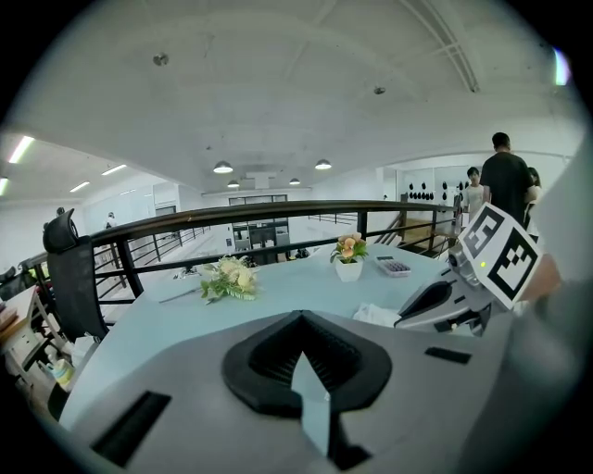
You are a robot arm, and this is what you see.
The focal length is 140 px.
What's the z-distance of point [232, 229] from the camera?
~641.9 centimeters
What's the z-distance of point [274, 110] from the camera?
~253.5 centimeters
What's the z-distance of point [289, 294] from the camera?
~36.6 centimeters
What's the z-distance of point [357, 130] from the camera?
~324.9 centimeters
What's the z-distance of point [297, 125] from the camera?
~317.3 centimeters
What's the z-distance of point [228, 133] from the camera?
~296.6 centimeters
